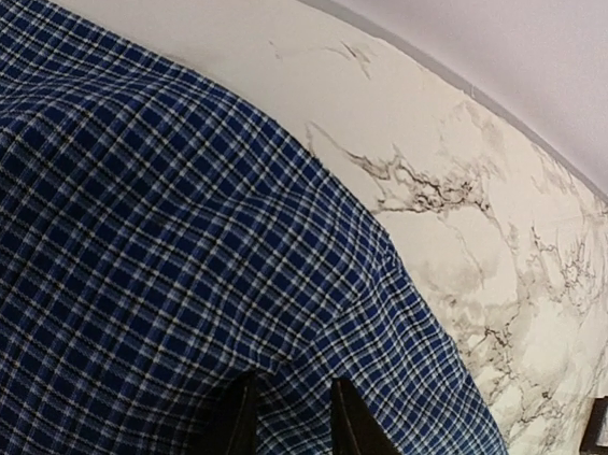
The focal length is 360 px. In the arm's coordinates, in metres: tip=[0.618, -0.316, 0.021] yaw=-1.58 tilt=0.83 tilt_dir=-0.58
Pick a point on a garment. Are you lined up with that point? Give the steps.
Garment: pixel (147, 245)
Going straight down, the gripper lands at: (290, 391)
Offset right in the picture: about -0.040 m
Offset up in the picture: about 0.040 m
Picture right, in the arm's axes = (cos(yaw), sin(yaw)) = (cos(-1.58), sin(-1.58)) = (-0.009, -1.000)
Picture up, in the arm's axes = (-sin(yaw), cos(yaw)) = (1.000, -0.009)
Move = offset right * picture right + offset up * picture up = -0.040 * (-0.009, -1.000) + 0.040 * (1.000, -0.009) = (0.040, 0.040) m
New position = tip + move = (0.618, -0.316) + (0.040, 0.040) = (0.658, -0.276) m
Distance to move = sqrt(0.040^2 + 0.040^2) = 0.057 m
Lined up (within 0.02 m)? 0.057 >= 0.02, so no
